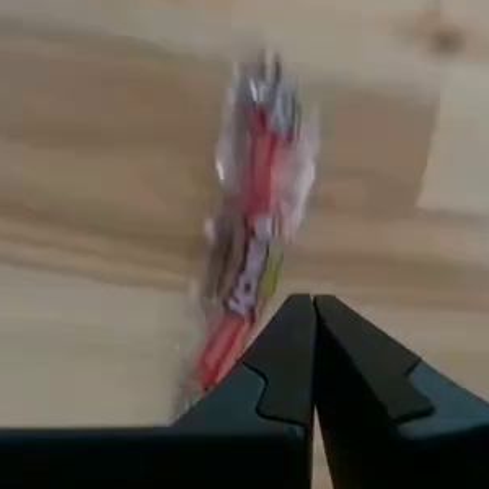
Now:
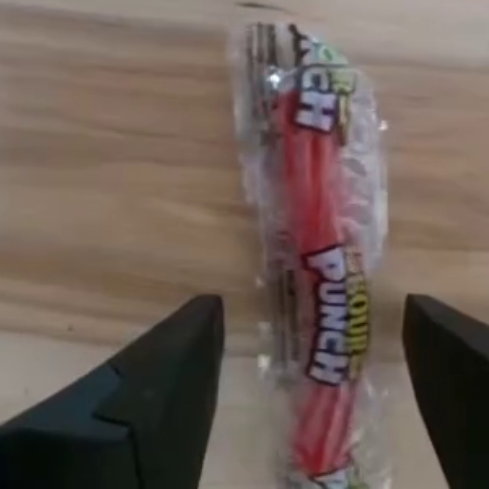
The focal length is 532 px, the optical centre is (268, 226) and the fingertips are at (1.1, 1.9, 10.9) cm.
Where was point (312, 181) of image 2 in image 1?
[264, 169]
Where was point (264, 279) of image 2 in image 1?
[214, 232]
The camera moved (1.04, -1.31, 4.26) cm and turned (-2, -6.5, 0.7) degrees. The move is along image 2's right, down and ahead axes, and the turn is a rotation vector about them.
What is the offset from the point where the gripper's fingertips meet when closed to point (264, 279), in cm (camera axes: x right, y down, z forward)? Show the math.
In image 1: (214, 232)
Lens distortion: small
Without the rotation = (214, 232) rotated by (2, 6.5, -0.7) degrees = (275, 214)
Disparity in y = 214 - 279 = -65 px
Pixels from centre = 214 - 226 = -12 px
Depth = (focal length * move down - pixels from centre * move ahead) / disparity = (532 * (-1.31) - (-12) * 4.26) / (-65) = (-696.92 - (-51.12)) / (-65) = -645.8 / (-65) = 9.9 cm
Right of the camera = (x - centre x) * depth / focal length = (264 - 268) * 9.9 / 532 = -0.1 cm
Down from the camera = (y - centre y) * depth / focal length = (279 - 226) * 9.9 / 532 = 1.0 cm
From the fingertips = (right, down, depth) - fingertips = (-0.1, 1.0, 9.9) - (1.1, 1.9, 10.9) = (-1.2, -0.9, -1.0) cm
Would the fingertips close on that exact spot? maybe
